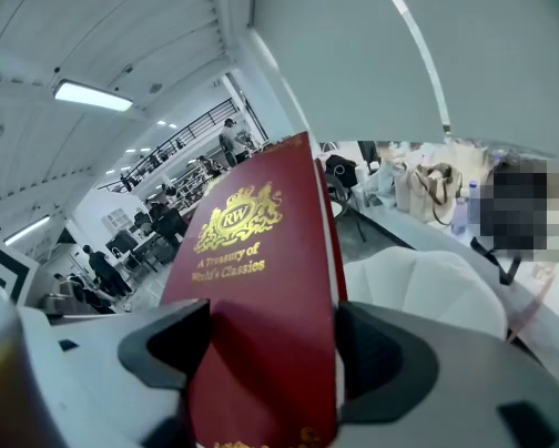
Can you measure the spot at (x=224, y=231) to the book at (x=266, y=319)?
a. 1.2 in
b. 5.8 in
c. 2.7 in
Answer:
c
How far off is the spot at (x=256, y=222) from the spot at (x=270, y=114)?
a. 35.1 in
b. 63.6 in
c. 115.3 in
Answer:
c
Please tell me the depth of the book at (x=266, y=319) as seen from the camera.
a. 1.6 in
b. 6.1 in
c. 0.8 in
d. 3.1 in
Answer:
d
Is the spot at (x=256, y=222) more in the foreground than the spot at (x=121, y=242)?
a. Yes
b. No
Answer:
a
Find the depth of the spot at (x=270, y=114).
a. 95.6 in
b. 20.8 in
c. 205.1 in
d. 44.6 in
Answer:
a
How much distance separates the camera from the spot at (x=379, y=295)?
a. 43.3 in
b. 27.3 in
Answer:
b
What's the distance to the spot at (x=293, y=244) from the camera position?
a. 2.3 in
b. 3.7 in
c. 1.5 in
Answer:
b
Say whether the spot at (x=378, y=150) is located less than 66 in from the camera that shot this.
a. Yes
b. No
Answer:
a
